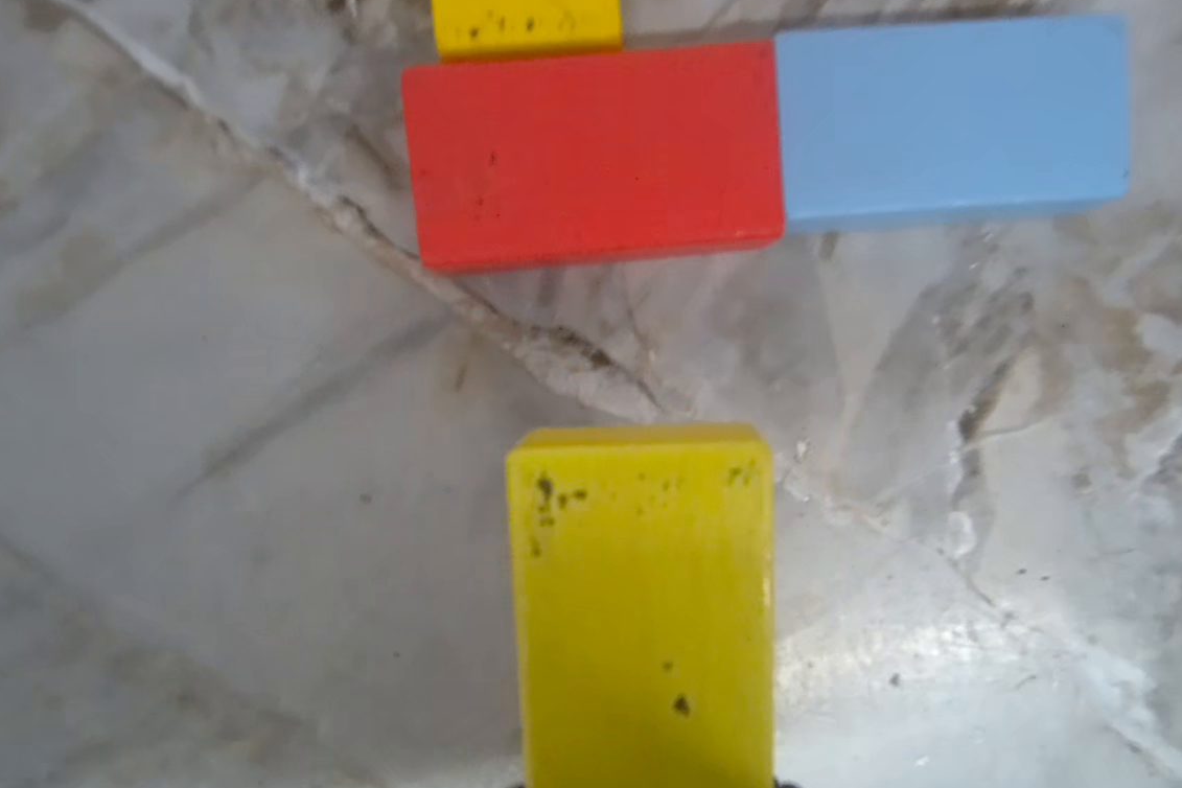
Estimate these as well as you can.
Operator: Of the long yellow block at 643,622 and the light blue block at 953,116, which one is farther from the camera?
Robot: The more distant is the light blue block.
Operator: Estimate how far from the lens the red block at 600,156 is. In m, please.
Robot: Approximately 0.109 m.
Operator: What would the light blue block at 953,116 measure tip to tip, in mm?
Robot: About 59 mm, I think.
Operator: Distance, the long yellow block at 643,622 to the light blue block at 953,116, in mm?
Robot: I'd say 91 mm.
